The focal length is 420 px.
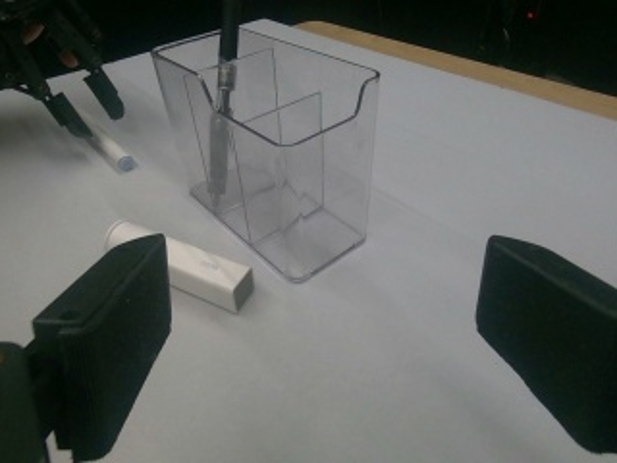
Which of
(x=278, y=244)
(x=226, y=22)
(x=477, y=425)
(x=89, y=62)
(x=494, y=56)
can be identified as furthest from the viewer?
(x=494, y=56)

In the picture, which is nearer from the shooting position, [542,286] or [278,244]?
[542,286]

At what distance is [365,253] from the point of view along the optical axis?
0.25 metres

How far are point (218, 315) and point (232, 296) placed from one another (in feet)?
0.06

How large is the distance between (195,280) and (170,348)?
0.04 m

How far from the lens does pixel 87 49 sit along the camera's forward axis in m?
0.33

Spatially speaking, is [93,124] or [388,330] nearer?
[388,330]

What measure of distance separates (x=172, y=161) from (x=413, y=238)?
0.20m

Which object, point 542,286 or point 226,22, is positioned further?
point 226,22

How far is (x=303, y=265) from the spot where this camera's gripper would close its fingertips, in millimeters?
114

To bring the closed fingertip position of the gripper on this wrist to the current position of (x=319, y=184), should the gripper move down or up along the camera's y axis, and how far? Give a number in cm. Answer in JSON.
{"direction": "up", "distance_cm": 3.1}

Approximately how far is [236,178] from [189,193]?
87mm

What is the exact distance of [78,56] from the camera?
12.99 inches

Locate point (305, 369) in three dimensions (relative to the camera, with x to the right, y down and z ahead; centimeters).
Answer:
(-0.2, 6.4, 19.3)

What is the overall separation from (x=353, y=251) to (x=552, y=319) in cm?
17.5

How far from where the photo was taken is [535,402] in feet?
0.59

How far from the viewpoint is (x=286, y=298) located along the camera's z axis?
22.5 centimetres

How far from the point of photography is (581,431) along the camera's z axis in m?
0.07

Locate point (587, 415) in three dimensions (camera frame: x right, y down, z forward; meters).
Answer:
(0.046, 0.030, 0.072)

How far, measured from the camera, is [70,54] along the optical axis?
0.34m

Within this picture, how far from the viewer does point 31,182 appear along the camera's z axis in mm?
318

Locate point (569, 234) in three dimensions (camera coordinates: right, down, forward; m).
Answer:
(0.153, 0.002, 0.257)

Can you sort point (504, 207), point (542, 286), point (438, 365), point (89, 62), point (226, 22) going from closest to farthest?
point (542, 286)
point (438, 365)
point (226, 22)
point (504, 207)
point (89, 62)

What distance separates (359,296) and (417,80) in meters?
0.30

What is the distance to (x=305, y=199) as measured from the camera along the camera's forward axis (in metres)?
0.20

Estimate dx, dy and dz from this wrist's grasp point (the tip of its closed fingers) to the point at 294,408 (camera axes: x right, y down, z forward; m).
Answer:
(-0.007, 0.067, 0.066)

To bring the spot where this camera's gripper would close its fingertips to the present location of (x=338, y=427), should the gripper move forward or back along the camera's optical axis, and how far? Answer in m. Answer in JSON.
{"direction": "forward", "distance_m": 0.060}
